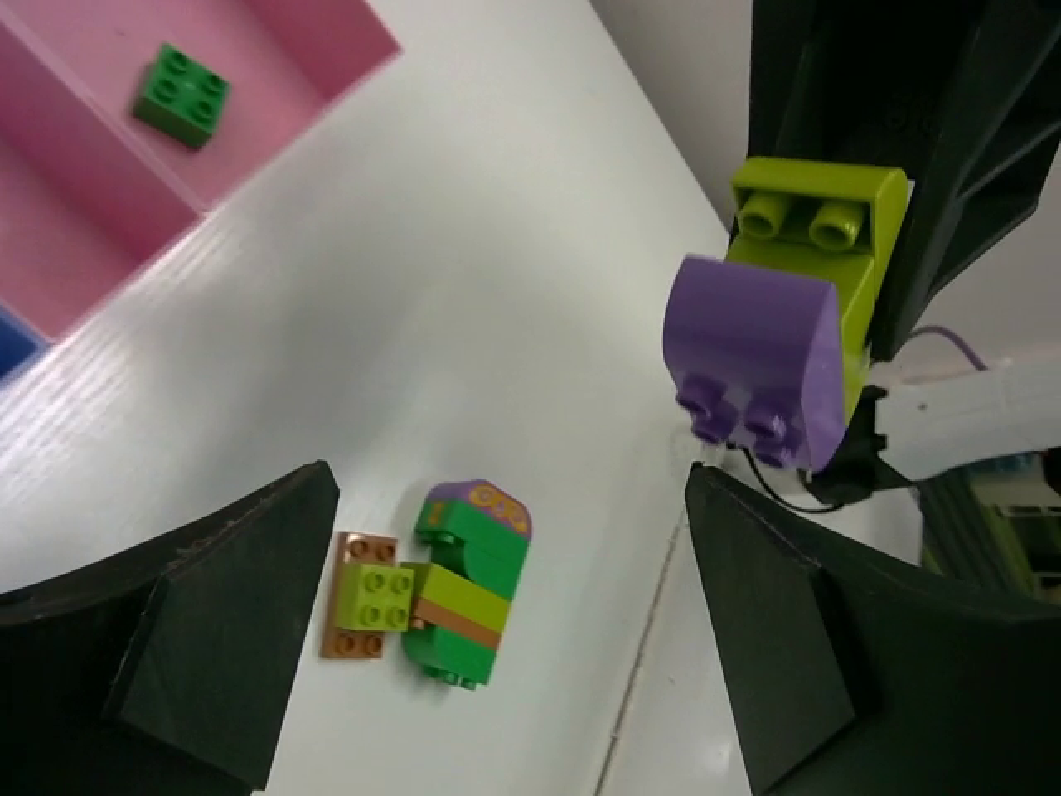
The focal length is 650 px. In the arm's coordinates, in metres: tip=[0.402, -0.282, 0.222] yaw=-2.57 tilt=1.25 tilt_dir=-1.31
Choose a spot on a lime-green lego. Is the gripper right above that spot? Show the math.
Lime-green lego: at (373, 601)
Going straight down, the gripper lands at: (216, 528)
Error right in the picture ≈ 0.073 m
Error up in the picture ≈ -0.035 m
Picture right, in the arm's axes = (cos(yaw), sin(yaw)) = (cos(-2.57), sin(-2.57)) = (-0.841, -0.541)
Picture up, in the arm's axes = (-sin(yaw), cos(yaw)) = (0.541, -0.841)
Move = error right × picture right + error up × picture up = 0.073 × (-0.841, -0.541) + (-0.035) × (0.541, -0.841) = (-0.080, -0.010) m
Target = tip + move = (0.402, -0.282) + (-0.080, -0.010) = (0.322, -0.292) m
Distance to move = √((-0.080)² + (-0.010)²) = 0.081 m
Lined up (within 0.02 m)? 0.081 ≥ 0.02, so no
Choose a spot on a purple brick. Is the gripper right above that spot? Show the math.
Purple brick: at (753, 355)
Going straight down, the gripper lands at: (216, 528)
Error right in the picture ≈ 0.019 m
Error up in the picture ≈ 0.020 m
Picture right, in the arm's axes = (cos(yaw), sin(yaw)) = (cos(-2.57), sin(-2.57)) = (-0.841, -0.541)
Picture up, in the arm's axes = (-sin(yaw), cos(yaw)) = (0.541, -0.841)
Move = error right × picture right + error up × picture up = 0.019 × (-0.841, -0.541) + 0.020 × (0.541, -0.841) = (-0.005, -0.027) m
Target = tip + move = (0.402, -0.282) + (-0.005, -0.027) = (0.397, -0.309) m
Distance to move = √((-0.005)² + (-0.027)²) = 0.027 m
Lined up (within 0.02 m)? 0.027 ≥ 0.02, so no
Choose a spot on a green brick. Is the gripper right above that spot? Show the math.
Green brick: at (183, 95)
Going straight down, the gripper lands at: (216, 528)
Error right in the picture ≈ -0.045 m
Error up in the picture ≈ 0.194 m
Picture right, in the arm's axes = (cos(yaw), sin(yaw)) = (cos(-2.57), sin(-2.57)) = (-0.841, -0.541)
Picture up, in the arm's axes = (-sin(yaw), cos(yaw)) = (0.541, -0.841)
Move = error right × picture right + error up × picture up = -0.045 × (-0.841, -0.541) + 0.194 × (0.541, -0.841) = (0.143, -0.139) m
Target = tip + move = (0.402, -0.282) + (0.143, -0.139) = (0.545, -0.421) m
Distance to move = √(0.143² + (-0.139)²) = 0.199 m
Lined up (within 0.02 m)? 0.199 ≥ 0.02, so no
